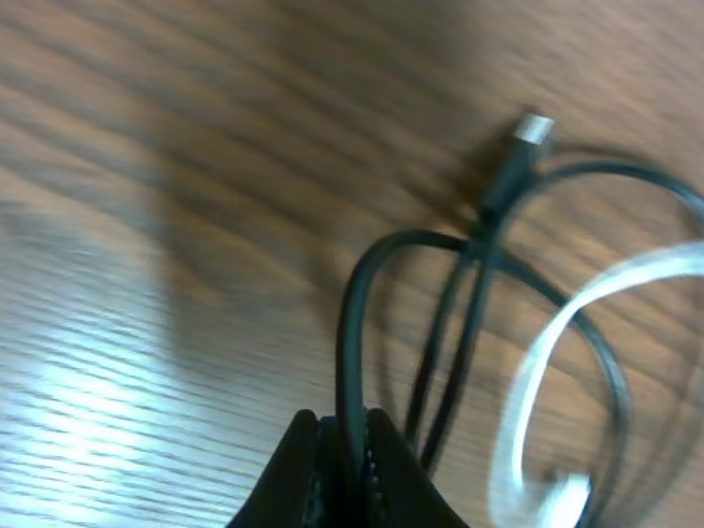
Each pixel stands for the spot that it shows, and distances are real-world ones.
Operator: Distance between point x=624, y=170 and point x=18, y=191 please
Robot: ~193 mm
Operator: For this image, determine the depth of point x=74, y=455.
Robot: It's roughly 132 mm from the lens.
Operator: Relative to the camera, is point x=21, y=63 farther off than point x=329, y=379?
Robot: No
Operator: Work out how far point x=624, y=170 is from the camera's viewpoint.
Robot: Close to 174 mm.
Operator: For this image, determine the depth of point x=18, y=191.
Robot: It's 120 mm away.
